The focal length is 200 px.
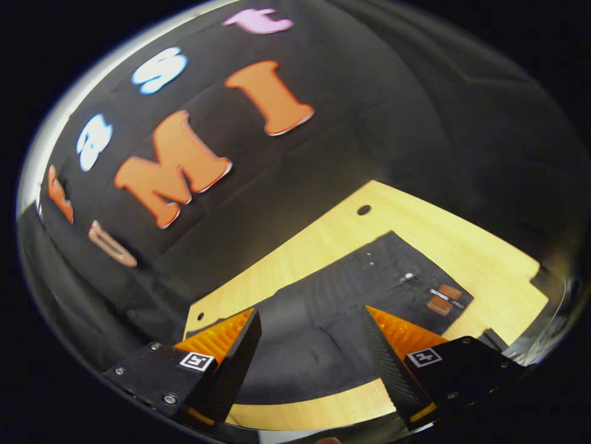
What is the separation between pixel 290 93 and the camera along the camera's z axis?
1.645 feet

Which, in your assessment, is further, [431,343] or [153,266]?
[153,266]

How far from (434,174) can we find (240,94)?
2.628ft

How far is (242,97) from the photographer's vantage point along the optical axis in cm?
47.5

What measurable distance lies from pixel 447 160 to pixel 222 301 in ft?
3.791

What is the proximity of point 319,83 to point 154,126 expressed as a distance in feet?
1.832

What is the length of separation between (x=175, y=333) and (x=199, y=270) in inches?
21.42

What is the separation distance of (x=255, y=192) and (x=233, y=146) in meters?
0.194

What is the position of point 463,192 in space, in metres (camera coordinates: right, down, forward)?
(0.725, -0.152, 0.613)

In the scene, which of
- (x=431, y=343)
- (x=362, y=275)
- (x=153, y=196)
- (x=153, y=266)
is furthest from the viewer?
(x=153, y=266)

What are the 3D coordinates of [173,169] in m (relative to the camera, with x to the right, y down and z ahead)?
(-0.399, -0.193, 0.531)

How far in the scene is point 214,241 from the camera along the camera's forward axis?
72.2 cm

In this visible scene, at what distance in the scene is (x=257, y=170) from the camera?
2.042 feet

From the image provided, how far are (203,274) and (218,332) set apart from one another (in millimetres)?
811

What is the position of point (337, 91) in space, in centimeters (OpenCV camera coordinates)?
(13.7, -51.0, 52.6)

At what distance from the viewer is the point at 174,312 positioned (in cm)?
83.8

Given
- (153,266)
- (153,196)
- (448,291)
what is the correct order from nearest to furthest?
(448,291)
(153,196)
(153,266)

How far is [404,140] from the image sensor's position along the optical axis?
2.031 feet

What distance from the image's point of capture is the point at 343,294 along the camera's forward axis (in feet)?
1.385

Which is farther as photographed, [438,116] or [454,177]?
[454,177]

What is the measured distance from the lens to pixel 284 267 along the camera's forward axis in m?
0.685

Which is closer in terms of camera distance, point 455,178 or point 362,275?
point 362,275

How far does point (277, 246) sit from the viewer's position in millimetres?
824
